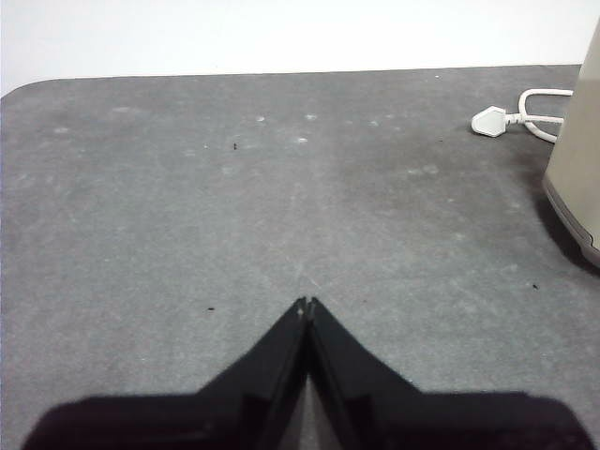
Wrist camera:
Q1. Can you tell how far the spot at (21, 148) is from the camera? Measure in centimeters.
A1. Roughly 47.0 centimeters.

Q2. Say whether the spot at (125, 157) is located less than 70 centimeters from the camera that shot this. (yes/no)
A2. Yes.

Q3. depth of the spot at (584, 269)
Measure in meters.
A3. Roughly 0.307 meters.

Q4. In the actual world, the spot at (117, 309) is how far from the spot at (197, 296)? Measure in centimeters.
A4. Roughly 5.0 centimeters.

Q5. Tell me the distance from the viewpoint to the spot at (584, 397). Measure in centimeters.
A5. Roughly 22.5 centimeters.

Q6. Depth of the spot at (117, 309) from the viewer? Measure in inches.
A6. Roughly 10.8 inches.

